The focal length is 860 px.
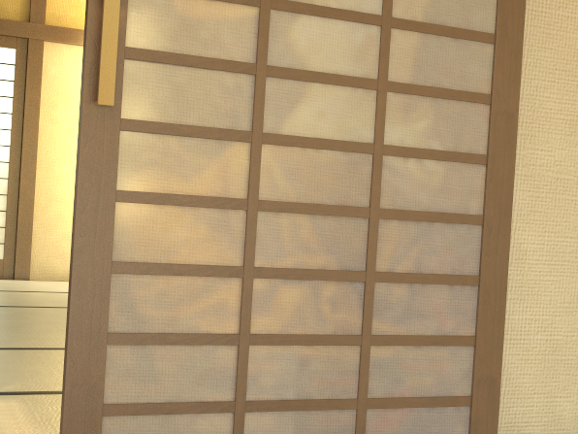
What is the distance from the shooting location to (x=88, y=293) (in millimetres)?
2112

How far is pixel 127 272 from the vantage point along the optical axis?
216 cm

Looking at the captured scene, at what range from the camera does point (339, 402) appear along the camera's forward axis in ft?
7.95

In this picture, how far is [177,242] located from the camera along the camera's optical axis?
2.22 m

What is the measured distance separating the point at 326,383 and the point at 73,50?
20.7 feet

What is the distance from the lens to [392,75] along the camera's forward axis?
2.47 metres

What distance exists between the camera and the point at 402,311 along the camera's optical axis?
2507mm

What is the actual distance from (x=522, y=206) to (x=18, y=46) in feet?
20.1

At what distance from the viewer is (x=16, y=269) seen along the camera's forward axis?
778cm

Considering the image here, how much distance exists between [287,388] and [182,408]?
0.30 meters

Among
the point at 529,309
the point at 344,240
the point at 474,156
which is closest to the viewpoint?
the point at 344,240

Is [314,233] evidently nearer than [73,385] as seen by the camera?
No

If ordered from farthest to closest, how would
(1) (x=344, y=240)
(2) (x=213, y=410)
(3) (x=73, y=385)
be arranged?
1. (1) (x=344, y=240)
2. (2) (x=213, y=410)
3. (3) (x=73, y=385)

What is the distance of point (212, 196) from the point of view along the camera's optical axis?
2254 mm

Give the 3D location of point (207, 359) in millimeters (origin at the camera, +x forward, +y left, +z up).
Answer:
(2260, 217, -376)

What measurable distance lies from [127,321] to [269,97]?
0.70 m

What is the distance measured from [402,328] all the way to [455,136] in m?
0.58

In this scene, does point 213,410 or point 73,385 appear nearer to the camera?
point 73,385

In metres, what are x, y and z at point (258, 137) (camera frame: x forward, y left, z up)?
(2.30, 0.08, 0.21)

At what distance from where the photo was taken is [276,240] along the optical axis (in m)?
2.33

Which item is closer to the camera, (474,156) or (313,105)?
(313,105)

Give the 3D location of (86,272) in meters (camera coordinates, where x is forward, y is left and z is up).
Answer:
(2.11, 0.50, -0.14)

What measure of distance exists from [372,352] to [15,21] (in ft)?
20.6
